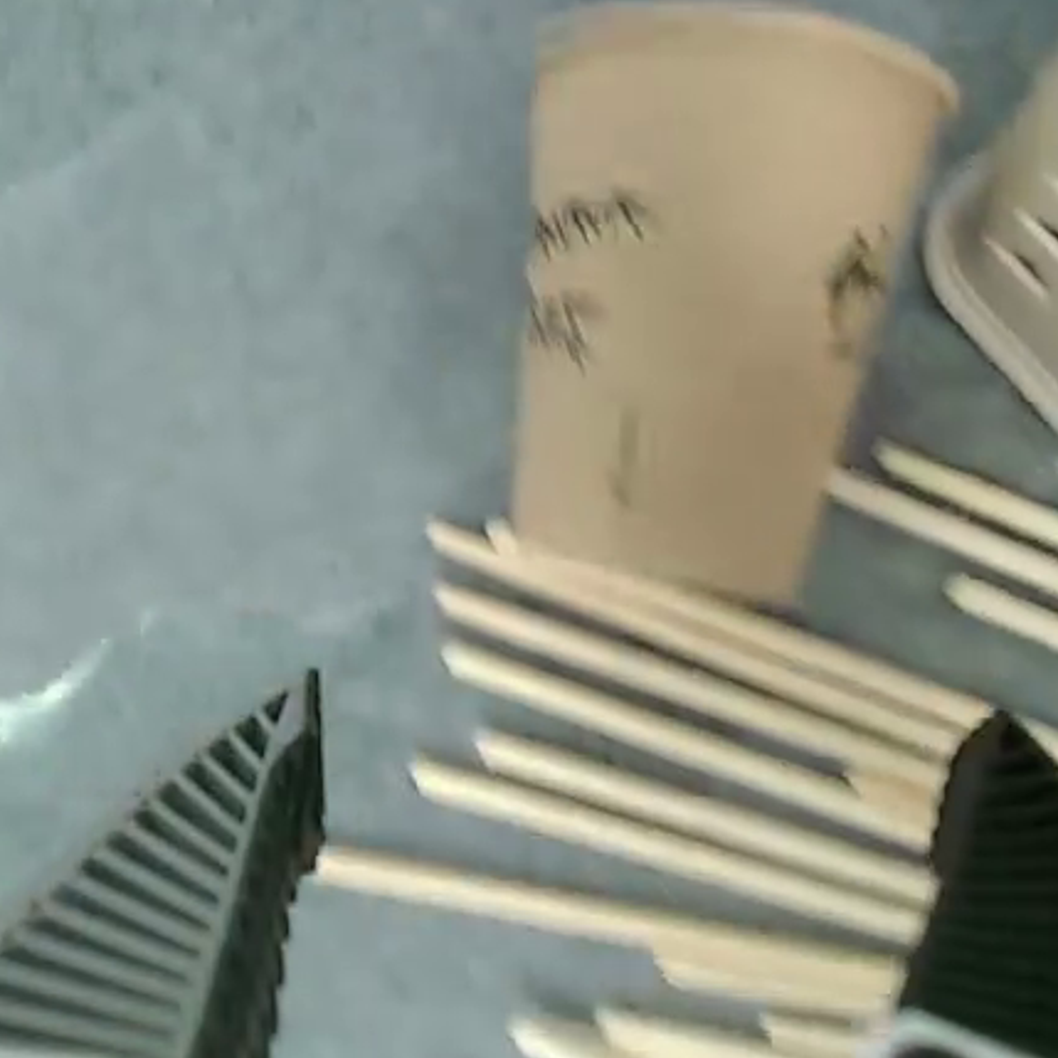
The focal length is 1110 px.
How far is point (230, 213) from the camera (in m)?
0.265
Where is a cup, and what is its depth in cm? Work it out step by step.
Location: (713, 274)
Edge pixels: (531, 246), (874, 328)
Span in the image = √((874 - 531)² + (328 - 246)²) = 353 px
Physical span ≈ 5.9 cm
Distance from the camera = focal length · physical span / span in the image = 1110 · 5.9 / 353 = 18.6 cm
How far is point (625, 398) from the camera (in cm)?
18.5
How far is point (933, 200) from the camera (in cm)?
22.9
